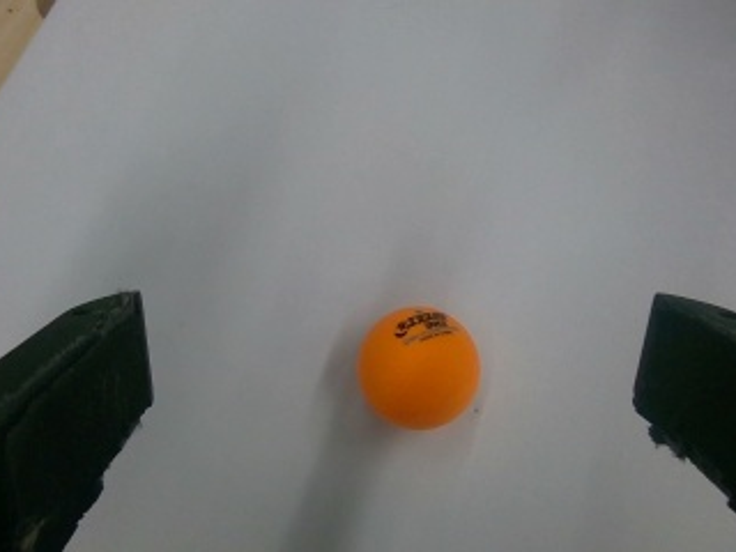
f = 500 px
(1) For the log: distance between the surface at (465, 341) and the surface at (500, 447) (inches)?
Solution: about 2.0 inches
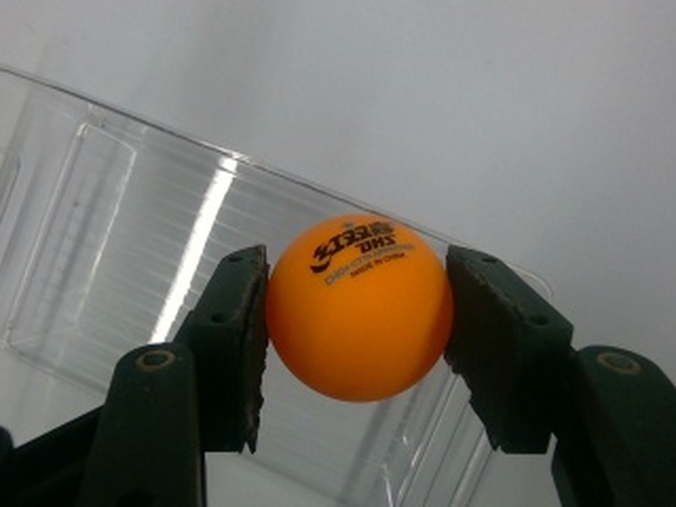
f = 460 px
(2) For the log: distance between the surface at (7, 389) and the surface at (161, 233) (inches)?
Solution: about 5.7 inches
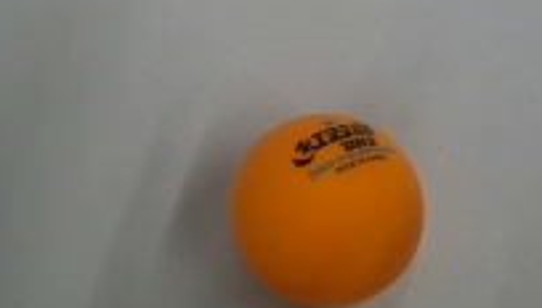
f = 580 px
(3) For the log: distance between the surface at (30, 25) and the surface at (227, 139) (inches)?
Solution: about 2.5 inches
